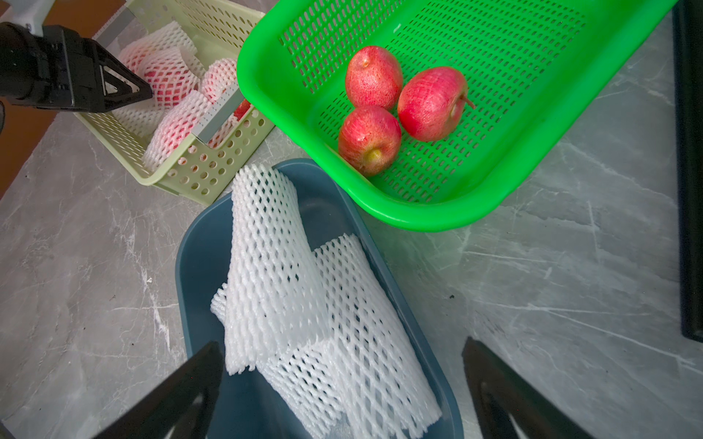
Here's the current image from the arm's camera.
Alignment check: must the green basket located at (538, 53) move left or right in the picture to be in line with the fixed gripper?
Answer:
left
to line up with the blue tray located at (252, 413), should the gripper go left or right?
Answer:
left
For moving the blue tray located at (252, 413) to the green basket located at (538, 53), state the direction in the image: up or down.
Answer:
up
